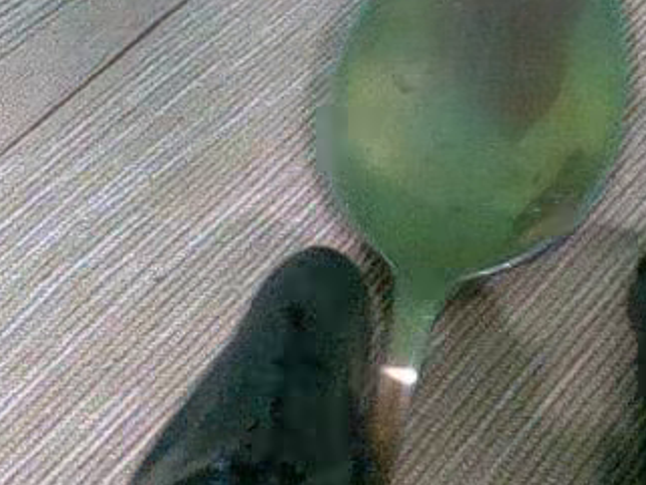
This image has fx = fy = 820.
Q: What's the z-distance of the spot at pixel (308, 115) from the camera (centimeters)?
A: 12.5 cm.
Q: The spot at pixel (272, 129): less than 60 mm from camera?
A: No.
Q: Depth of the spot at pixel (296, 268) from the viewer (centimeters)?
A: 9.9 cm.
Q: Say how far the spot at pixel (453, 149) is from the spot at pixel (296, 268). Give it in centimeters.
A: 2.9 cm.
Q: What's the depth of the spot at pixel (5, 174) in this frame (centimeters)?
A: 13.2 cm.
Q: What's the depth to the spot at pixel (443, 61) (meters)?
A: 0.117 m.
